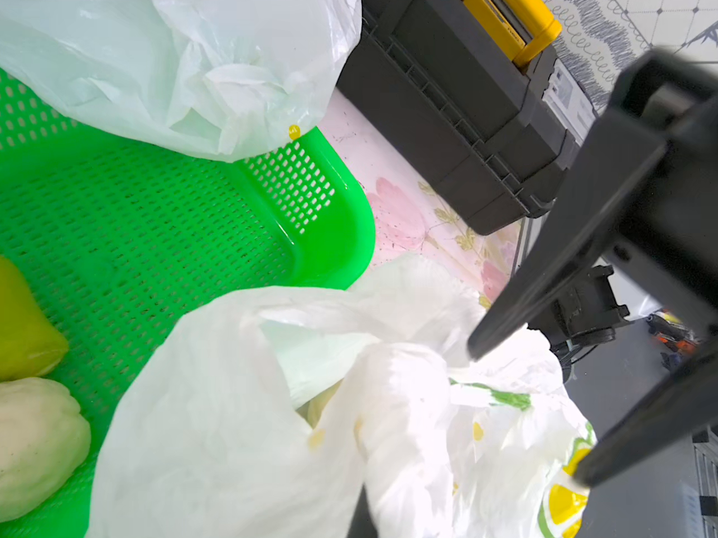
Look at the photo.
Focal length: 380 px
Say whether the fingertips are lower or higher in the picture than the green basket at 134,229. lower
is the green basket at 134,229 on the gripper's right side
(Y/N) N
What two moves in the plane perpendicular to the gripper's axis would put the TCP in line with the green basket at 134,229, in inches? left: 8.4 inches / down: 1.0 inches
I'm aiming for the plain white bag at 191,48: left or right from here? left
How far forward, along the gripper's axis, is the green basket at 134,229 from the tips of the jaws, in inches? 9.3 inches
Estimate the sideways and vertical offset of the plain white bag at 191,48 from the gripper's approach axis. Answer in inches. left: 5.6 inches / up: 4.0 inches
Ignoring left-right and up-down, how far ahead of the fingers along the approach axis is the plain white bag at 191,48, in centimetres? 24.4 centimetres
